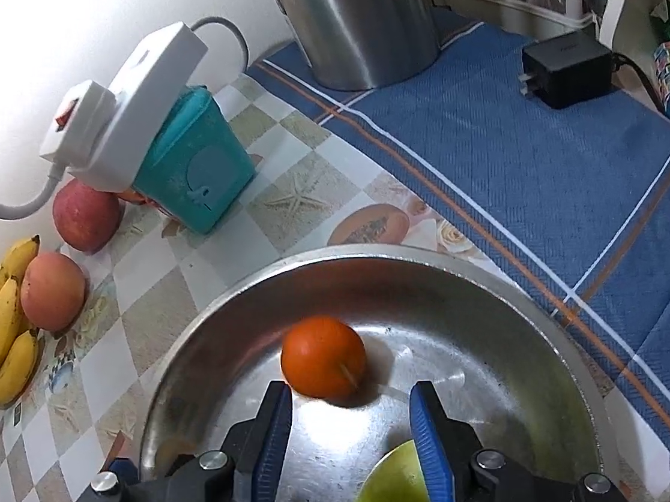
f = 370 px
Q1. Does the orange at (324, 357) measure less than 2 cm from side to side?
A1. nope

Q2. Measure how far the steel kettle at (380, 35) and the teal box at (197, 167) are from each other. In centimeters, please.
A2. 17.4 cm

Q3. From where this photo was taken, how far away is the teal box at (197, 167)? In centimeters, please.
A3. 22.0 cm

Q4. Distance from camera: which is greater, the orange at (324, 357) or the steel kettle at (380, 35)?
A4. the steel kettle

